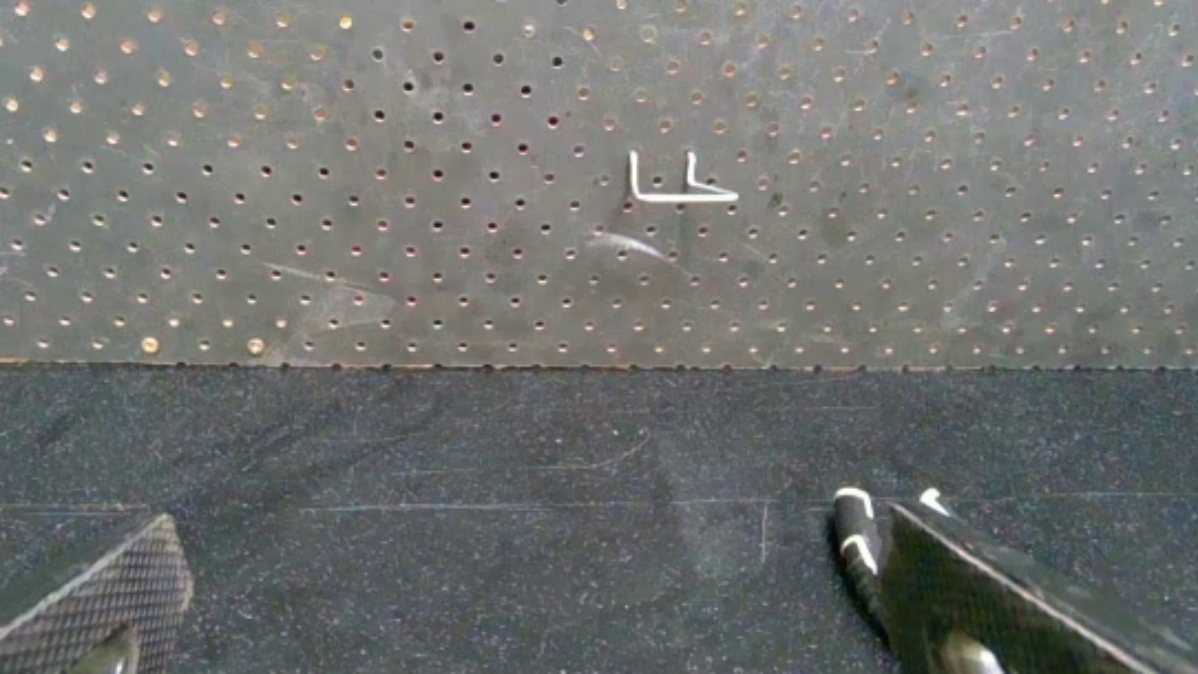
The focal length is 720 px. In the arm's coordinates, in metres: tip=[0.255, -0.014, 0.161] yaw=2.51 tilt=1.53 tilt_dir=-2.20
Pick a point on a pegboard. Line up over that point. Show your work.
Pegboard: at (230, 131)
Spot straight below the gripper: below the image
Gap right in the image ≈ -0.139 m
Gap up in the image ≈ 0.234 m
Image right, in the arm's axes = (cos(yaw), sin(yaw)) = (cos(2.51), sin(2.51)) = (-0.807, 0.590)
Image up, in the arm's axes = (-sin(yaw), cos(yaw)) = (-0.590, -0.807)
Move = gap right × image right + gap up × image up = -0.139 × (-0.807, 0.590) + 0.234 × (-0.590, -0.807) = (-0.026, -0.271) m
Goal = tip + move = (0.255, -0.014) + (-0.026, -0.271) = (0.229, -0.285) m
Length of the move = √((-0.026)² + (-0.271)²) = 0.272 m
Lined up before moving (within 0.02 m)? 0.272 ≥ 0.02, so no
